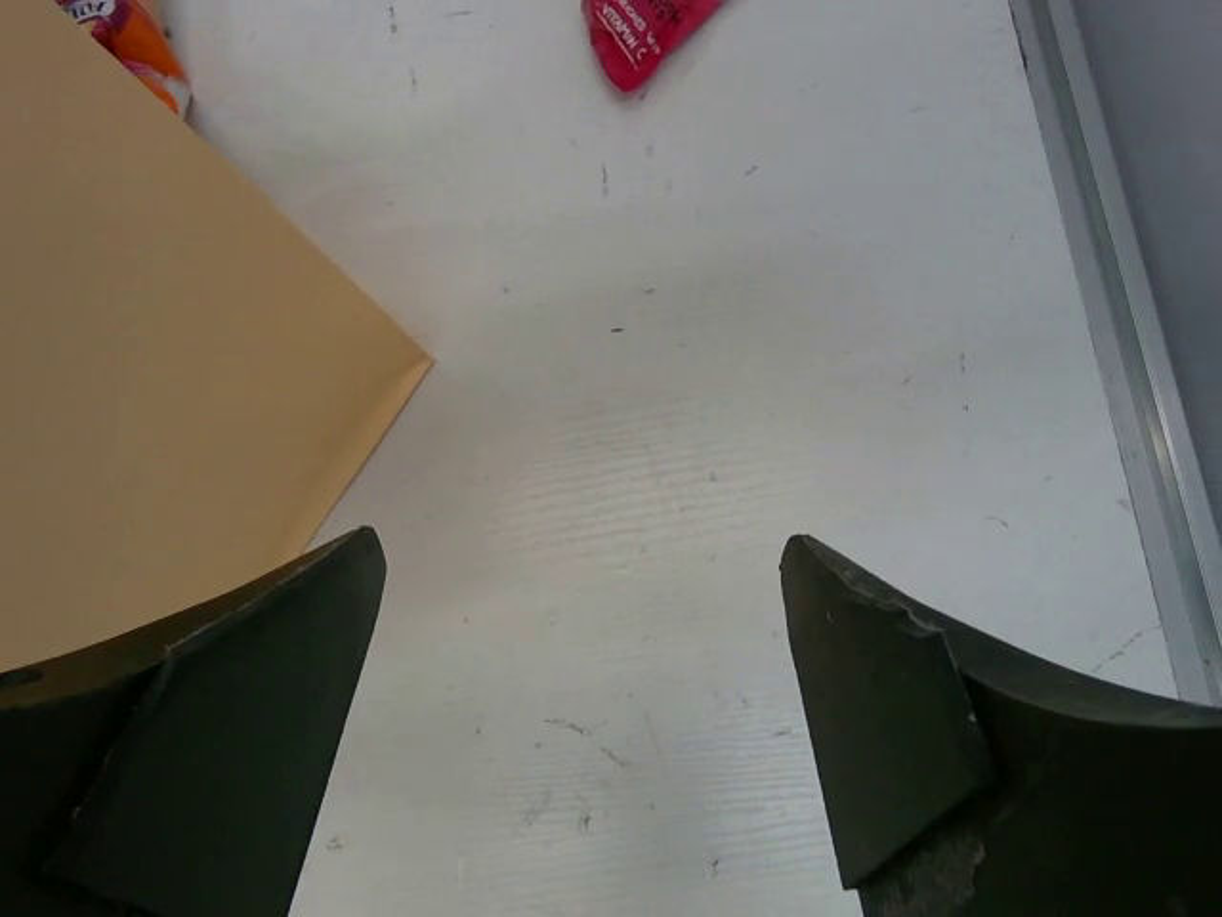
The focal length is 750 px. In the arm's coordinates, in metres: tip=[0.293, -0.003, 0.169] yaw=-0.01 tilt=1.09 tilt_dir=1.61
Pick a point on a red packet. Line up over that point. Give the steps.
Red packet: pixel (634, 33)
Going straight down, the gripper lands at: (630, 589)
Gap right in the picture: about 0.004 m
Gap up in the picture: about 0.235 m
Picture right, in the arm's axes = (cos(yaw), sin(yaw)) = (cos(-0.01), sin(-0.01)) = (1.000, -0.010)
Picture up, in the arm's axes = (-sin(yaw), cos(yaw)) = (0.010, 1.000)
Move = gap right * picture right + gap up * picture up = 0.004 * (1.000, -0.010) + 0.235 * (0.010, 1.000) = (0.006, 0.235) m
New position = tip + move = (0.293, -0.003) + (0.006, 0.235) = (0.299, 0.232) m
Distance to move = sqrt(0.006^2 + 0.235^2) = 0.235 m
Already lined up (within 0.02 m)? 0.235 >= 0.02, so no
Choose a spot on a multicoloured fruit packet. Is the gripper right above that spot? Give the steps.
Multicoloured fruit packet: pixel (155, 58)
Going straight down, the gripper lands at: (630, 589)
Gap right in the picture: about -0.219 m
Gap up in the picture: about 0.242 m
Picture right, in the arm's axes = (cos(yaw), sin(yaw)) = (cos(-0.01), sin(-0.01)) = (1.000, -0.010)
Picture up, in the arm's axes = (-sin(yaw), cos(yaw)) = (0.010, 1.000)
Move = gap right * picture right + gap up * picture up = -0.219 * (1.000, -0.010) + 0.242 * (0.010, 1.000) = (-0.217, 0.244) m
New position = tip + move = (0.293, -0.003) + (-0.217, 0.244) = (0.076, 0.241) m
Distance to move = sqrt((-0.217)^2 + 0.244^2) = 0.327 m
Lined up (within 0.02 m)? 0.327 >= 0.02, so no
